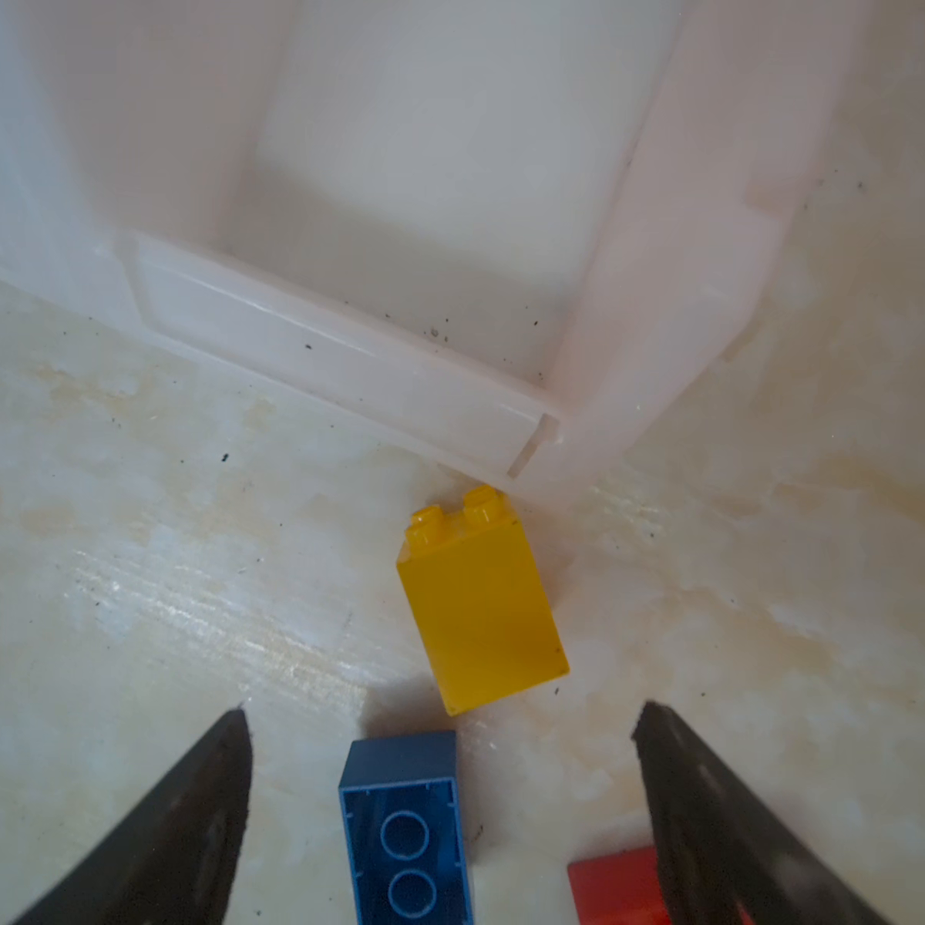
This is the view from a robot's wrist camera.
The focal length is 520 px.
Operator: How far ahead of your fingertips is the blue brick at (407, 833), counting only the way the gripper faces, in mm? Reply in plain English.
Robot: The fingertips would draw even with the blue brick at (407, 833) after a forward move of 21 mm.
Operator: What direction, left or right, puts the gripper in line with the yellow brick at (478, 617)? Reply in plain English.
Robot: To center on the yellow brick at (478, 617), the arm must translate right.
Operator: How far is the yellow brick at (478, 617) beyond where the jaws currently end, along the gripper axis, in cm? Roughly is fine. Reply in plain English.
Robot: The approach-axis offset between the TCP and the yellow brick at (478, 617) is 3 cm.
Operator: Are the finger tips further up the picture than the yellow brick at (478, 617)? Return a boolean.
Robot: False.
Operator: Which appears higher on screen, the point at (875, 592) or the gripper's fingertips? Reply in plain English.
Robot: The point at (875, 592) is higher in the image.
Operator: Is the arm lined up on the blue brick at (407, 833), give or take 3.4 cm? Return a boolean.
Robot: False
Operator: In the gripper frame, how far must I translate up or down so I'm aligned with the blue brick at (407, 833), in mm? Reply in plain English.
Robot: The TCP, moving up or down in the gripper's frame to center on the blue brick at (407, 833), needs to go 66 mm down.
